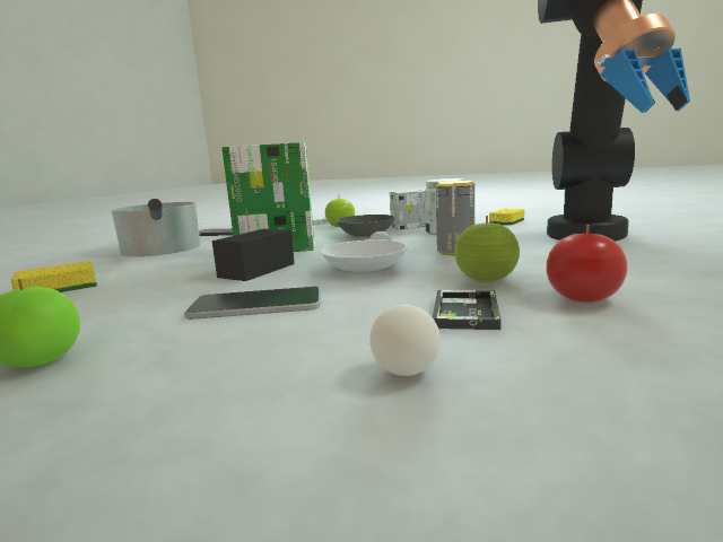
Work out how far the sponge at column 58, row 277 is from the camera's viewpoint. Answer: ~69.3 cm.
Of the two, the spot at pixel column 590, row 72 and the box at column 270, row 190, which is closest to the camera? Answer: The spot at pixel column 590, row 72.
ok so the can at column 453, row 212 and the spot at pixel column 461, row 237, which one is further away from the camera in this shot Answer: The can at column 453, row 212.
